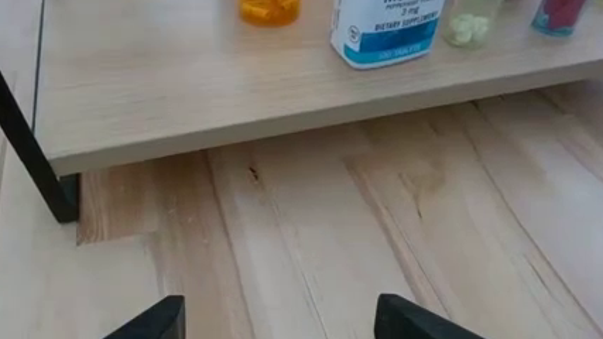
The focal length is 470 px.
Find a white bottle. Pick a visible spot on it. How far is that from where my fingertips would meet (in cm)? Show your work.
Where the fingertips would meet: pixel (290, 315), depth ≈ 10.9 cm
White bottle: pixel (386, 9), depth ≈ 21.6 cm
Forward = object depth - fingertip depth = 21.6 - 10.9 = 10.7 cm
Right of the fingertips ≈ 5.5 cm
Down from the fingertips ≈ -12.5 cm
Total distance = √(forward² + right² + down²) = √(10.7² + 5.5² + (-12.5)²) = 17.3 cm
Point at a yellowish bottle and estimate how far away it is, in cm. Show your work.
Pixel: (264, 10)
Edges: (239, 3), (300, 3)
Size in pixels = 300 - 239 = 61 px
Actual size ≈ 3.6 cm
Depth = focal length × actual size / size in pixels = 470 × 3.6 / 61 = 27.7 cm
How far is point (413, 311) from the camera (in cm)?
9.6
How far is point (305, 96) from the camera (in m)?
0.237
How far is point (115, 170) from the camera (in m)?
0.274
